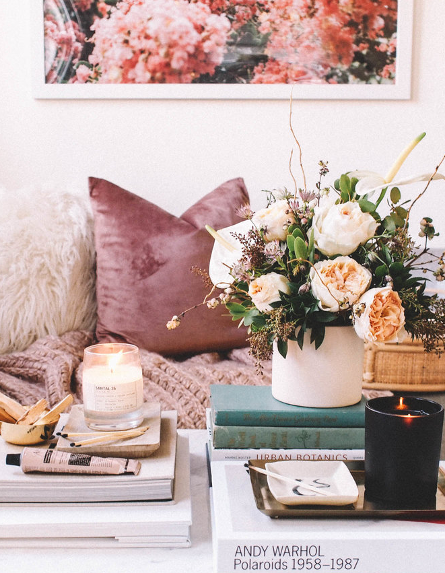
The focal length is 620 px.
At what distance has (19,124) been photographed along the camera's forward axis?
225cm

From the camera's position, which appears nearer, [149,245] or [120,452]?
[120,452]

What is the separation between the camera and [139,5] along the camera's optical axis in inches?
85.7

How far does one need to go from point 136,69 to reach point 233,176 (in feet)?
1.68

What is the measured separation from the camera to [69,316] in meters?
1.75

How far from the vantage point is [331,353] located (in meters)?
0.83

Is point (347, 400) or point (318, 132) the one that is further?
point (318, 132)

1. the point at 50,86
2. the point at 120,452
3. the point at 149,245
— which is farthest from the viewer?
the point at 50,86

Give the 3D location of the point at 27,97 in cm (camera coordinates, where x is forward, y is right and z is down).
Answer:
(224, -70, -68)

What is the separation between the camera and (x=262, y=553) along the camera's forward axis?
0.61 meters

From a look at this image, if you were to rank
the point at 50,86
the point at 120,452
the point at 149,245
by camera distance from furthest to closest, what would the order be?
the point at 50,86, the point at 149,245, the point at 120,452

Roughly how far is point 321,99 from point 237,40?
14.3 inches

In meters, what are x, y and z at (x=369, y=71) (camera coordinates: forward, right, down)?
(2.24, 0.53, -0.77)

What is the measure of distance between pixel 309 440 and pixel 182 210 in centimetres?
159

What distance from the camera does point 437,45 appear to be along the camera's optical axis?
226 cm

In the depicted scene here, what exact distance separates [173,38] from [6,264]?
105cm

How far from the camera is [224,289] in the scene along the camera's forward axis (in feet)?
2.85

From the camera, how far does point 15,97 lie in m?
2.24

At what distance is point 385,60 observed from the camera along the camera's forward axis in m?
2.24

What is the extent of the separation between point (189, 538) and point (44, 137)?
6.11ft

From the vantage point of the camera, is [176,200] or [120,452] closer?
[120,452]

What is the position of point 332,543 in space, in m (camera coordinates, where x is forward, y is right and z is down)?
(0.62, 0.11, 0.26)

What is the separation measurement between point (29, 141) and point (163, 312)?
981 mm
